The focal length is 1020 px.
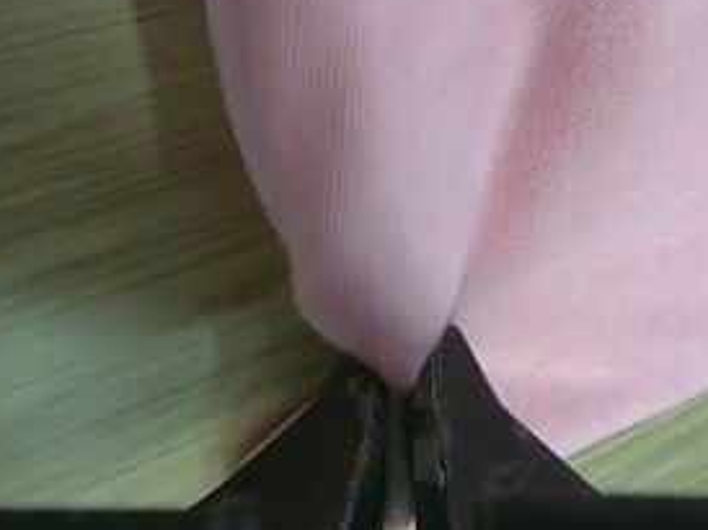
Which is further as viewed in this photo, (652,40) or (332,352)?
(332,352)

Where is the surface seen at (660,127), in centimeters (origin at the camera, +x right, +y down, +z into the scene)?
(4.3, -1.9, 14.0)

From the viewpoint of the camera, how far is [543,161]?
133 mm

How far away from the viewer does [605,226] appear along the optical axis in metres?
0.149

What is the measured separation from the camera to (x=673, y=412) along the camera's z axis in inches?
9.11

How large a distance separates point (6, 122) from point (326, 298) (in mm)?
45

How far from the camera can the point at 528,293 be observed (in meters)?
0.152

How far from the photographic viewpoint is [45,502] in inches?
5.50

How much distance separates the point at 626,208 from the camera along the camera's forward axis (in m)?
0.148

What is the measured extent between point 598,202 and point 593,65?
2.5 cm

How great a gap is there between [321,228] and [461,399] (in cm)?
2.5

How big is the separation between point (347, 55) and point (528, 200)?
42 mm

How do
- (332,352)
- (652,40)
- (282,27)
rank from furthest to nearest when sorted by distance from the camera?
(332,352), (652,40), (282,27)

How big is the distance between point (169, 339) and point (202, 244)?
0.015 metres

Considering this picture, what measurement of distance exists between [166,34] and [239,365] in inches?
2.13

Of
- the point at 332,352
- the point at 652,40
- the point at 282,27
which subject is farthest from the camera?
the point at 332,352

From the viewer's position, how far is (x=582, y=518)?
3.4cm

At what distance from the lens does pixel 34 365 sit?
0.122 metres

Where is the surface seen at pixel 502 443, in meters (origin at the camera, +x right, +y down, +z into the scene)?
(0.014, 0.017, 0.097)

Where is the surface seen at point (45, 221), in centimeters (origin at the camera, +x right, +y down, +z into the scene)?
(-3.2, -0.5, 10.9)

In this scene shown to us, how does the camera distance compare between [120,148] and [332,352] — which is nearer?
[120,148]

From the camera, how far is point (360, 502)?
0.085m
